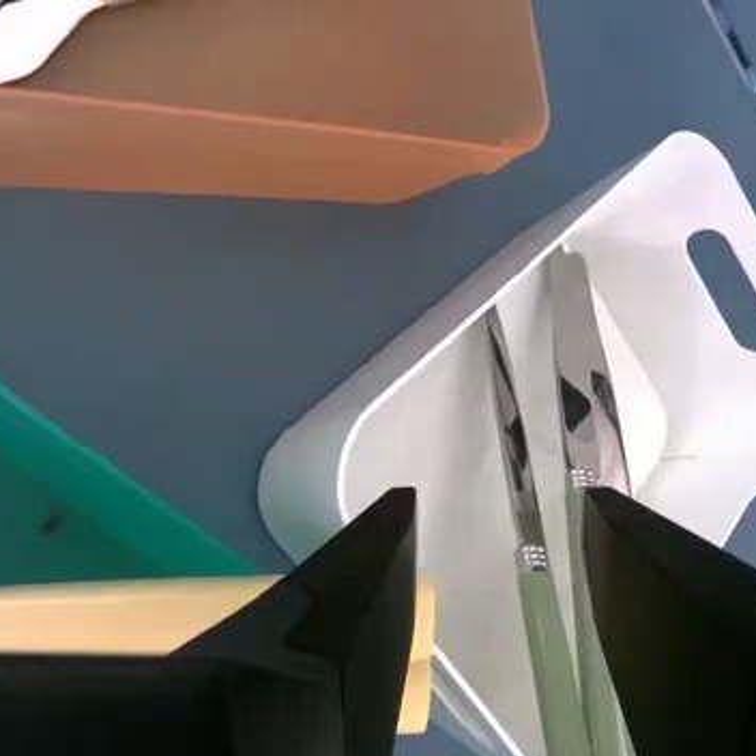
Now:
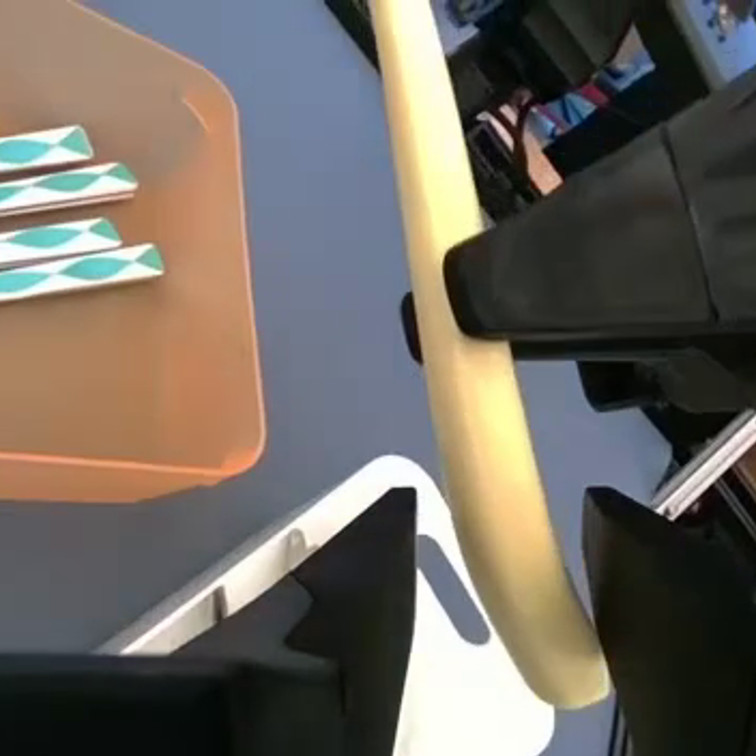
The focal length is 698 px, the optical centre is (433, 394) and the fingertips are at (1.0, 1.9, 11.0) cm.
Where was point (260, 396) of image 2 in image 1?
[540, 71]
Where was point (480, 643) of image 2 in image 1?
out of view
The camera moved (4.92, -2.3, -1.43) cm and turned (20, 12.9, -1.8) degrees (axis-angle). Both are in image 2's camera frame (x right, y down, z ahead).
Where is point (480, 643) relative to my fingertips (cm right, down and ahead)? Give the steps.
In image 1: out of view, so can't triangulate
Depth by eye ≈ 30.9 cm
Right of the camera = (x - centre x) × depth / focal length = (480 - 433) × 30.9 / 698 = 2.1 cm
Down from the camera = (y - centre y) × depth / focal length = (643 - 394) × 30.9 / 698 = 11.0 cm
From the fingertips = (right, down, depth) - fingertips = (2.1, 11.0, 30.9) - (1.0, 1.9, 11.0) = (1.1, 9.1, 19.9) cm
Between the fingers? no
